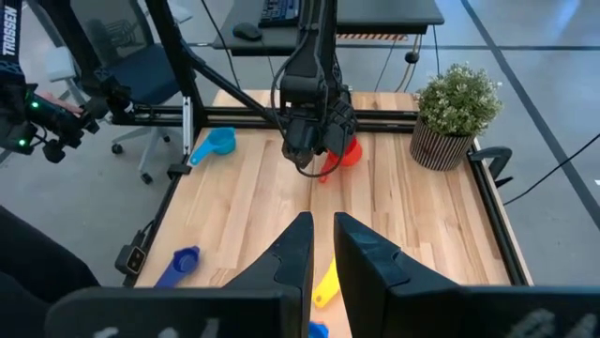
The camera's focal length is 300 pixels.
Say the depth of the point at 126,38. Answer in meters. It's roughly 1.701m from the lens.
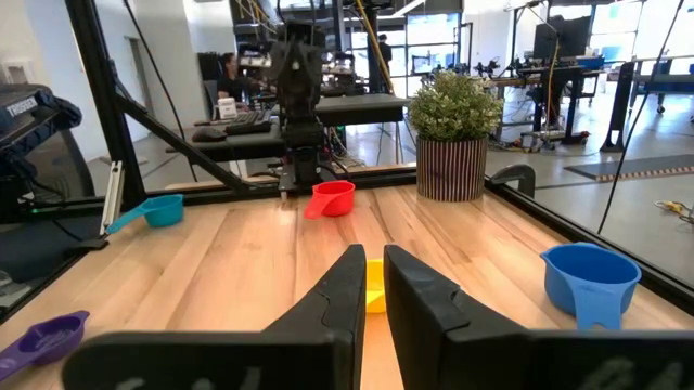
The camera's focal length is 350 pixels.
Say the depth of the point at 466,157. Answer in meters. It's roughly 0.634m from the lens.
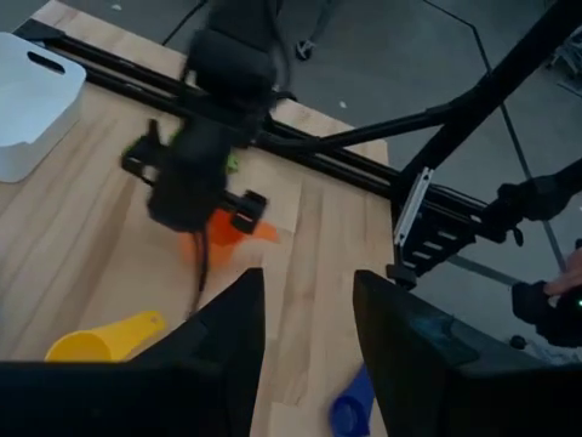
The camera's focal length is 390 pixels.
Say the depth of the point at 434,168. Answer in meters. It's roughly 0.733m from the lens.
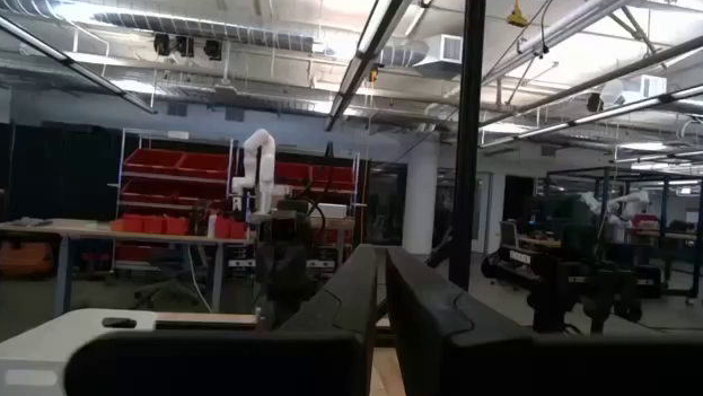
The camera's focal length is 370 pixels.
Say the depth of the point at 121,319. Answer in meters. It's roughly 0.627m from the lens.
